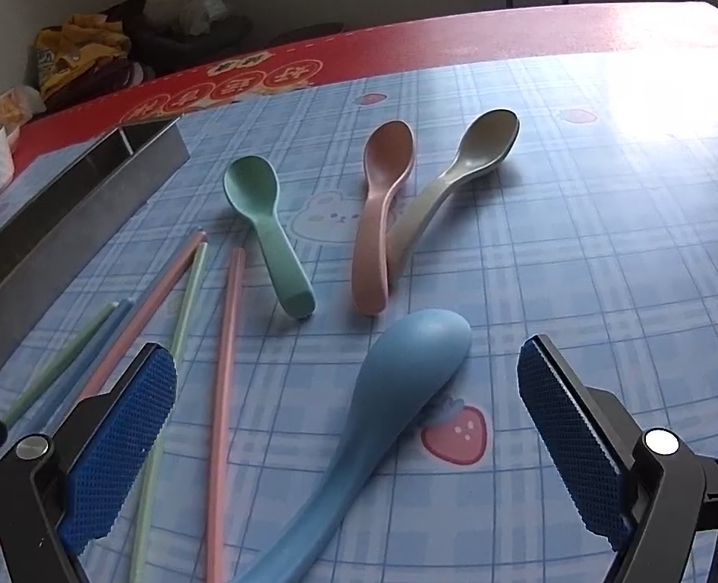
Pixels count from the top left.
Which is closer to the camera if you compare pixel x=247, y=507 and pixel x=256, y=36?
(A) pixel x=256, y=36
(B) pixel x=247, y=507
B
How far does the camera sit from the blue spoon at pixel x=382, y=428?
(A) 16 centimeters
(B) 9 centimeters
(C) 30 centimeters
A
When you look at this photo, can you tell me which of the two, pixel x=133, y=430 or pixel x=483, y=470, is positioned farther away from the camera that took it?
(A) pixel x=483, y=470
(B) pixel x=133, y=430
A
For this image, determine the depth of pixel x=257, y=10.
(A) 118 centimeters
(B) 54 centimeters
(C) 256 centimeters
A
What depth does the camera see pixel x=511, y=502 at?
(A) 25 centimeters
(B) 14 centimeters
B
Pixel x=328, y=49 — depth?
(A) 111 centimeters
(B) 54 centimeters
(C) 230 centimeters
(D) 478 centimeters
B
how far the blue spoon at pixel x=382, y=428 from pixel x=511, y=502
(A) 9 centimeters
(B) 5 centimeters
B
